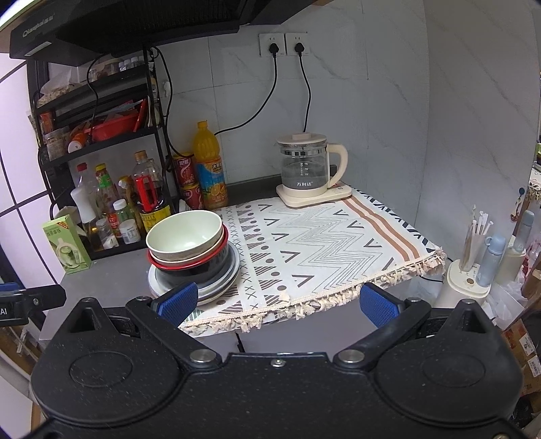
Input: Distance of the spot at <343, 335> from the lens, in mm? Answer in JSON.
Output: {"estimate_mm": 494}
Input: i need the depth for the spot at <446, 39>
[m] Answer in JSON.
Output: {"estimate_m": 0.686}
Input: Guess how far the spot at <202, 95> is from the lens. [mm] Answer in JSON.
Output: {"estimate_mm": 687}
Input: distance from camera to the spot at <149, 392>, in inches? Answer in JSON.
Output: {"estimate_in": 1.6}
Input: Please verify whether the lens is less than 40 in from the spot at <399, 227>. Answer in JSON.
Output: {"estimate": true}
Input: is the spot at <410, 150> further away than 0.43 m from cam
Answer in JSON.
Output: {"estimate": true}
